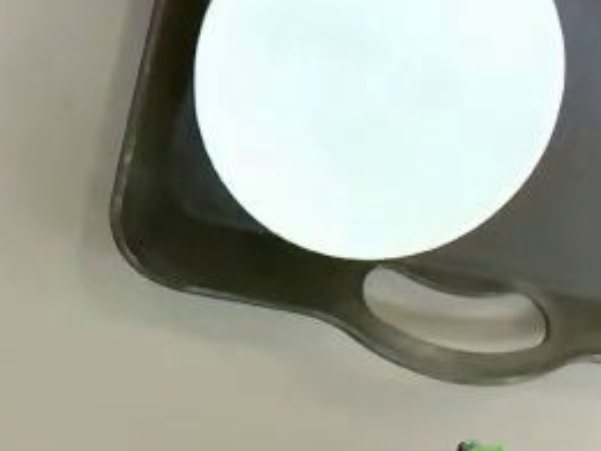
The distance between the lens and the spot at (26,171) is 293 mm.
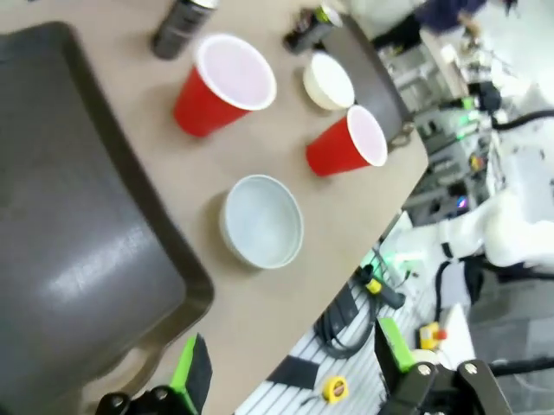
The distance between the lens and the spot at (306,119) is 538 mm.
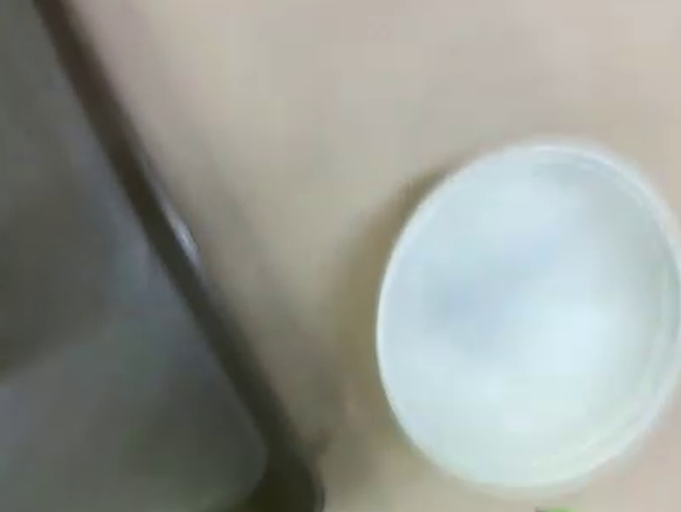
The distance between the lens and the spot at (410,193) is 230 mm.
